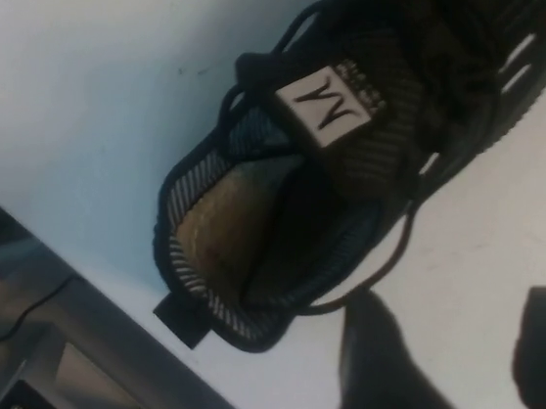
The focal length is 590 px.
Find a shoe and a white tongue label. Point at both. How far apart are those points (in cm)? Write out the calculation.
Shoe: at (344, 124), depth ≈ 22.2 cm
White tongue label: at (321, 98), depth ≈ 22.1 cm
Gap across the image ≈ 1.3 cm
Depth gap = 22.2 − 22.1 = 0.1 cm
Distance = √(gap across the image² + depth gap²) = √(1.3² + 0.1²) = 1.3 cm
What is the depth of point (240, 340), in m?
0.24
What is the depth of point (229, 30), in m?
0.30
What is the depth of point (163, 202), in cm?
26.4
